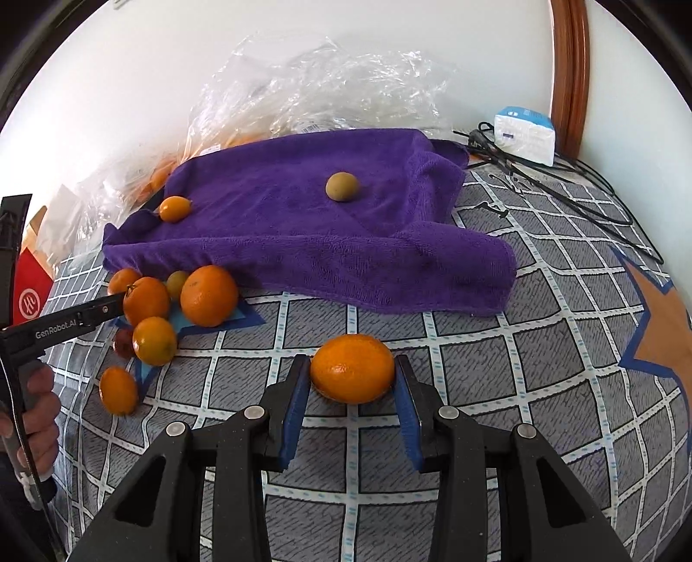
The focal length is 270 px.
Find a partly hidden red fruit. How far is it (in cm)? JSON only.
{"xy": [123, 344], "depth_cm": 14.0}
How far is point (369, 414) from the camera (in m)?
0.115
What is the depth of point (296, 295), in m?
0.166
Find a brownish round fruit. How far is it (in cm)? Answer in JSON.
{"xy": [342, 187], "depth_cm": 20.7}
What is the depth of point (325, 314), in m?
0.154
